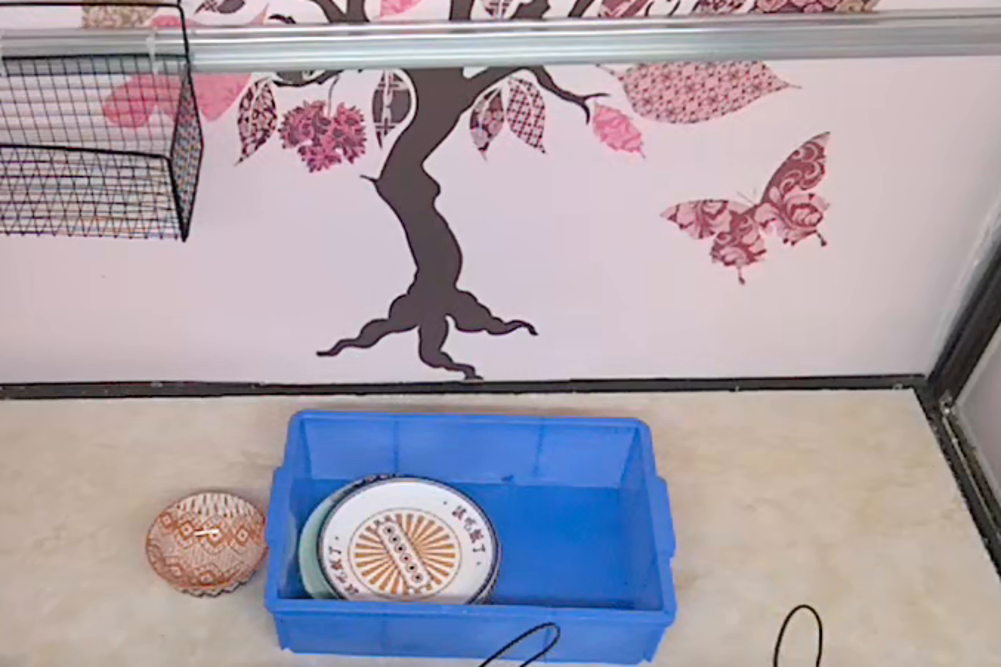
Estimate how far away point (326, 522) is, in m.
1.069
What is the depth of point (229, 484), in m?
1.145
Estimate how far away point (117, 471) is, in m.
1.163
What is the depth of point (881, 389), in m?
1.259
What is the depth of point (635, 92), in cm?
101.3
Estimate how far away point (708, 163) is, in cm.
106.8
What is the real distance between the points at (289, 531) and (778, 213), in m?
0.612
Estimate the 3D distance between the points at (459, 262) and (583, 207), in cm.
14.4
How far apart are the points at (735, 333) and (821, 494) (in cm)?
21.6
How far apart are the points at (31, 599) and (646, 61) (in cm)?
77.7
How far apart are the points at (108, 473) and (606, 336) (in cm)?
58.5
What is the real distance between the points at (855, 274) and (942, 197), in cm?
11.3
